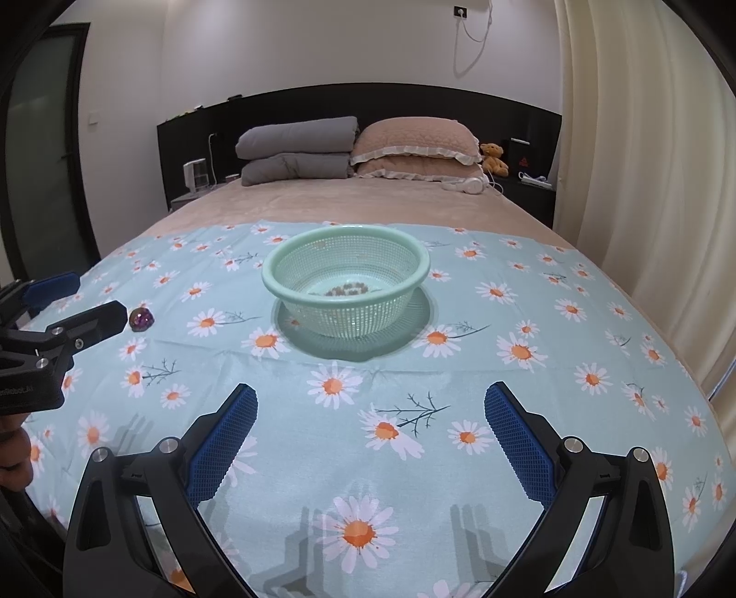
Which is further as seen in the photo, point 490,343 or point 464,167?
point 464,167

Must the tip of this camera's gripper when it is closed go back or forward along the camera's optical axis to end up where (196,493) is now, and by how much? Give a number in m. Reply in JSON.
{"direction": "back", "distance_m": 0.076}

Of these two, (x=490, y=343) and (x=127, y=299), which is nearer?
(x=490, y=343)

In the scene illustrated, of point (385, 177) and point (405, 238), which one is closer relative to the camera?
point (405, 238)

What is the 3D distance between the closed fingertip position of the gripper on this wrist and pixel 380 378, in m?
0.158

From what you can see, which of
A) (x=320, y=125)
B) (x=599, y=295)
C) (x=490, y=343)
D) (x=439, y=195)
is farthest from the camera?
(x=320, y=125)

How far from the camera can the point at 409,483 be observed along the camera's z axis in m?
0.187

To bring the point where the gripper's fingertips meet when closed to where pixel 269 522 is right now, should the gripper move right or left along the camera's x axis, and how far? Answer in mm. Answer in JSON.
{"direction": "left", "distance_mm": 73}

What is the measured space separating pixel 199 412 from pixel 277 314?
174 millimetres

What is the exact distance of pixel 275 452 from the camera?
0.681 ft

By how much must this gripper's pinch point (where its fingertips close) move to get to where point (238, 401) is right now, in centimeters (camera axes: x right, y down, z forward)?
(-4.7, -0.2, -3.9)

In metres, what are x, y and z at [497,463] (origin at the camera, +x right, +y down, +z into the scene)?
(0.110, 0.133, 0.194)

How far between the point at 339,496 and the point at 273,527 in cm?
5.8

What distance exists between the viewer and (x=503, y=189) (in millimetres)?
1377

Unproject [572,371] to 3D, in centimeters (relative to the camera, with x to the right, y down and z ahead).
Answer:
(24.4, 7.8, 26.3)

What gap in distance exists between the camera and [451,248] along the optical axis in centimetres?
54.9

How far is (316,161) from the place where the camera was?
1.277 metres

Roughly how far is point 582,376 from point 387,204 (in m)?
0.738

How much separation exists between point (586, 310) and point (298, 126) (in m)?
1.443

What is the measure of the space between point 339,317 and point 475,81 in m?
1.902

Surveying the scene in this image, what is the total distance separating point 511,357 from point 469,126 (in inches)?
67.58

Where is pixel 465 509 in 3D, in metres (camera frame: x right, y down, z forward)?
(0.074, 0.153, 0.162)

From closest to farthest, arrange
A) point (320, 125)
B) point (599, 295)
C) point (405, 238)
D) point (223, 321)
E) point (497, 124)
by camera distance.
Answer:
1. point (223, 321)
2. point (405, 238)
3. point (599, 295)
4. point (320, 125)
5. point (497, 124)

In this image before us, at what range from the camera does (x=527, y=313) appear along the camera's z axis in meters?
0.361

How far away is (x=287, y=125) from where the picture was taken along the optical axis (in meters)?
1.214

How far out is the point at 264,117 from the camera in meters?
1.480

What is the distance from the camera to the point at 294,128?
1204mm
